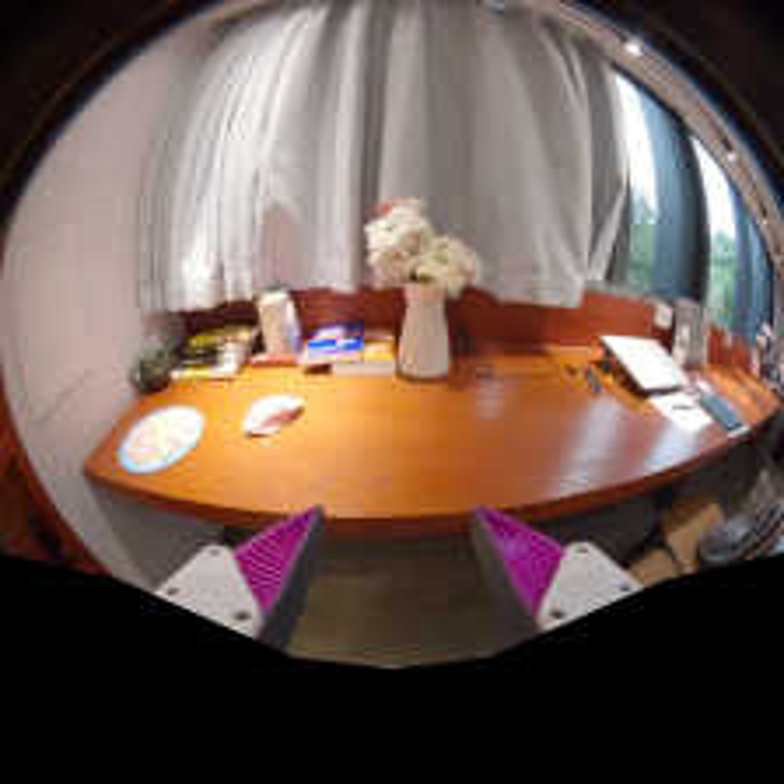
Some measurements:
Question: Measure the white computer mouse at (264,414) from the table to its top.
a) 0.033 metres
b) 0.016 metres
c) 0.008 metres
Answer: a

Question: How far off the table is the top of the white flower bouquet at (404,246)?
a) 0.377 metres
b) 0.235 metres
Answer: a

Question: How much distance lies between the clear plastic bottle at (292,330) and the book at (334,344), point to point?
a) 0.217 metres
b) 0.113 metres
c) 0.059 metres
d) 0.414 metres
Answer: b

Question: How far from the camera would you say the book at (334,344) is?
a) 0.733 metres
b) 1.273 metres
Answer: a

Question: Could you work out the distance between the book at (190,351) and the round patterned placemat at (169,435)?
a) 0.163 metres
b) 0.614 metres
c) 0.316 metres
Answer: c

